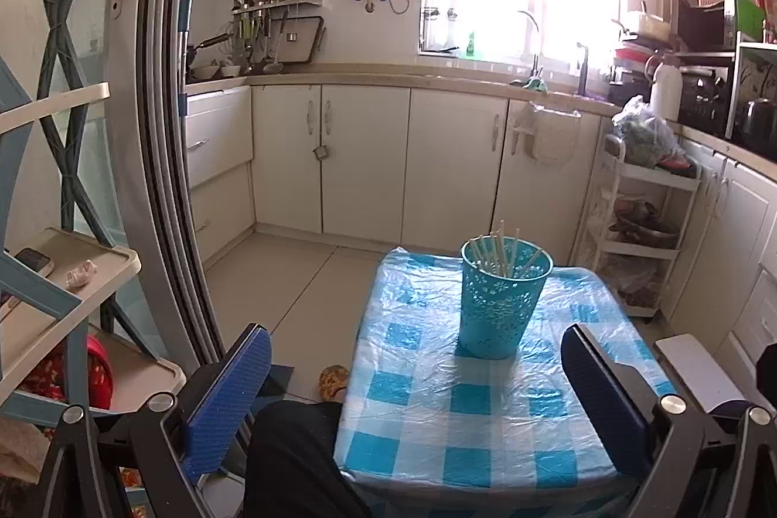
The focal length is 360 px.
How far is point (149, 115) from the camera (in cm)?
30.9
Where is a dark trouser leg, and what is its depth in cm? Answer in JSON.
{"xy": [312, 501], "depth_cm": 27.2}
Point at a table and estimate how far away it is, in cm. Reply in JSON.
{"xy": [476, 431], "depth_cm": 39.4}
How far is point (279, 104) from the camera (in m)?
1.38
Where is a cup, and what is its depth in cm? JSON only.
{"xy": [505, 299], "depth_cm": 46.4}
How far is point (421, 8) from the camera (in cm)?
161.2
